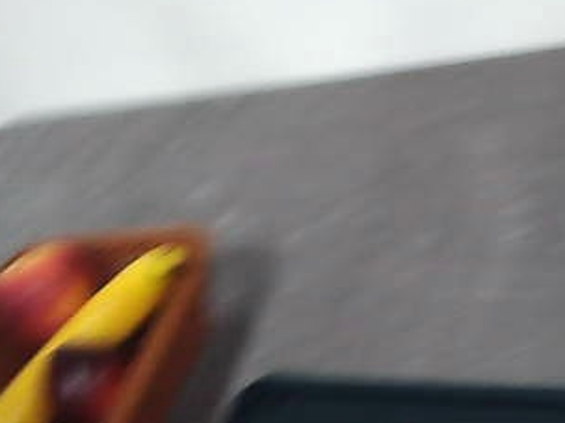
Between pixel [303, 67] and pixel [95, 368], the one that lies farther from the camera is pixel [303, 67].
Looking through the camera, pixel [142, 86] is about 93.6 cm away.
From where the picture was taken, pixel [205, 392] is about 57.8 cm away.
